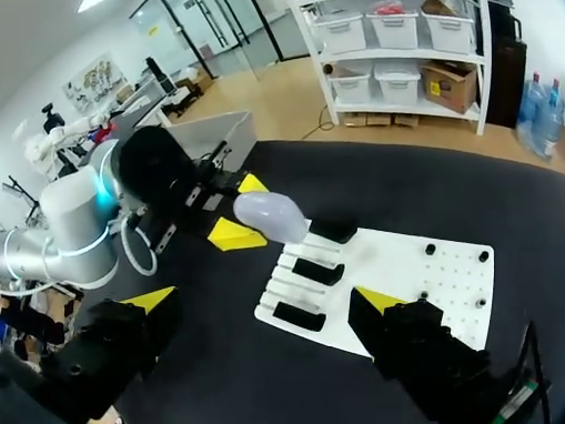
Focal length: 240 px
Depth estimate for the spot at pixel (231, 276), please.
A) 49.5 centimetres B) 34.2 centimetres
B
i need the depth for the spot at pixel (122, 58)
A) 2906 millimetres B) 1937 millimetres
A
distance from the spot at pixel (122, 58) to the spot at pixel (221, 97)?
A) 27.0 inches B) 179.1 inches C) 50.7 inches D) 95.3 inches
D
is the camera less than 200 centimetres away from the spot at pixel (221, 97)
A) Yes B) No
B
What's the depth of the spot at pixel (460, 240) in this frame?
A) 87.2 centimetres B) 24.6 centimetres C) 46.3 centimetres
B
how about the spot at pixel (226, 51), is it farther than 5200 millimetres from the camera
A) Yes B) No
B
